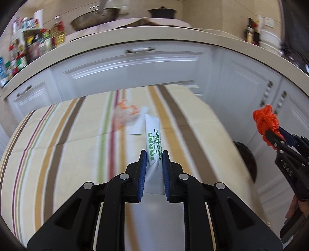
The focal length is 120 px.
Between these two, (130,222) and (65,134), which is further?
(65,134)

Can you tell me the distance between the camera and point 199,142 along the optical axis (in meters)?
0.217

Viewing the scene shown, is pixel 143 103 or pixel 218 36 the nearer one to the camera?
pixel 143 103

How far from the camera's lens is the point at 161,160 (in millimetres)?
112

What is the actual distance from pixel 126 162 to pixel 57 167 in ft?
0.508

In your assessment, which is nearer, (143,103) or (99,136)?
(99,136)

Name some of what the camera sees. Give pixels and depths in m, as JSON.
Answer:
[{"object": "striped tablecloth", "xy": [67, 135], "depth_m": 0.237}]

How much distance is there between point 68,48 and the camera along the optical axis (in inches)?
11.42

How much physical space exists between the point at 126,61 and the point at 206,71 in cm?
44.6

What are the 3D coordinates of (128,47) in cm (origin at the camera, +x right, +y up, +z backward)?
(-10.6, 30.7, -39.5)

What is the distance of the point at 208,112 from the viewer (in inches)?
11.33

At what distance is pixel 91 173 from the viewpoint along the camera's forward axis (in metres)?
0.171

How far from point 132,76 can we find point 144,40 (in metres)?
0.171

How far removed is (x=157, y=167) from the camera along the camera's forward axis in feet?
0.355

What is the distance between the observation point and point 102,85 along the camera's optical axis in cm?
47.0

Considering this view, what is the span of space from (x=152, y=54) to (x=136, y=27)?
0.471 ft

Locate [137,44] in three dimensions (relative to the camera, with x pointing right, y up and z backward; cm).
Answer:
(-7.2, 32.3, -39.7)

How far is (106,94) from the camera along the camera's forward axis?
0.375m
